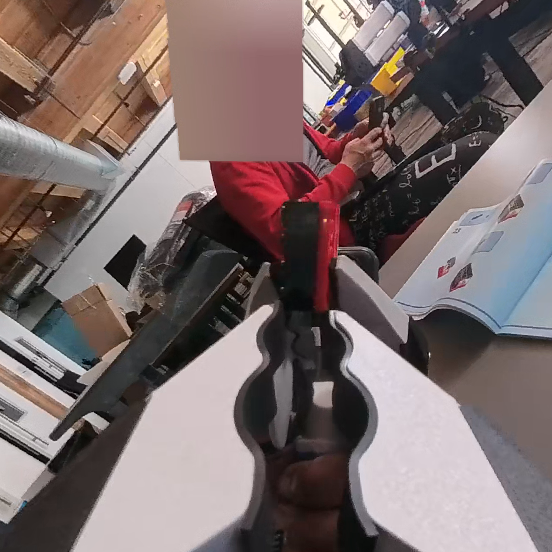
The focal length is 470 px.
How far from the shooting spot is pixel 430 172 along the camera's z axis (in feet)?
3.931

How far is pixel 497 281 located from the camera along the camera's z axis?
305 mm

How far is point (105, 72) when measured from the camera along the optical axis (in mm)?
5500

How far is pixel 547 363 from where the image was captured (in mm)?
247

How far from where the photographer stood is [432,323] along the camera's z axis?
0.379m

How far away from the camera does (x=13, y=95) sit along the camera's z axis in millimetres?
5245

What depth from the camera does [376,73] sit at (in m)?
2.482
